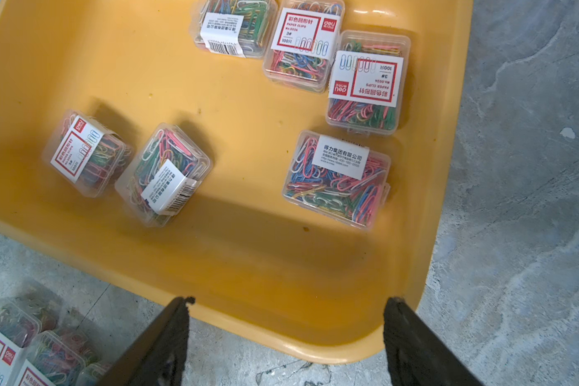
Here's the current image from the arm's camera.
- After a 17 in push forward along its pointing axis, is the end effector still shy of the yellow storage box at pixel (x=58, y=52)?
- no
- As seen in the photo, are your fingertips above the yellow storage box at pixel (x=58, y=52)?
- No.
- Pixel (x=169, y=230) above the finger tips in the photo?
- Yes.
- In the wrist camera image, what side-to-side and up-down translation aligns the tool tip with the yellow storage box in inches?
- It needs 9.0 in left and 2.0 in up.
